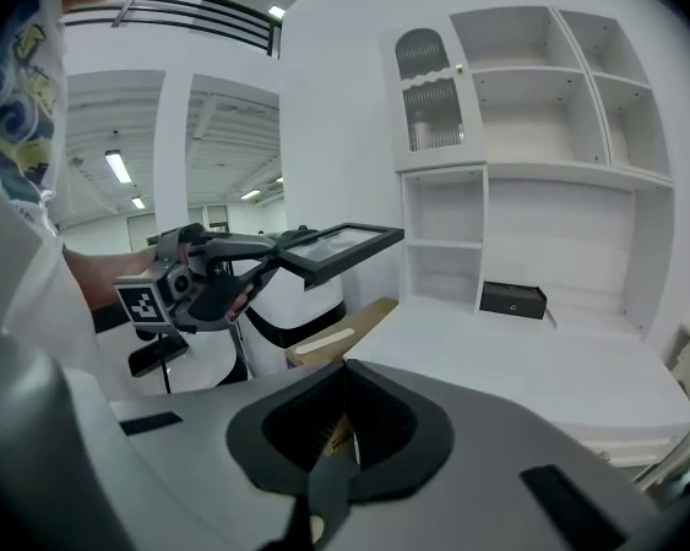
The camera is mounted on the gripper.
[request] What's the distance to the point at (255, 146) from the camera position? No need to be exact.
[reply] 258 cm
[request] does the camera sit more than 200 cm from the point at (289, 172)
[reply] no
[request] how much further is the point at (358, 299) than the point at (379, 244) from the cam
No need to be exact.
[reply] 95 cm
[request] The point at (352, 284) — depth? No need to be exact.
[reply] 118 cm
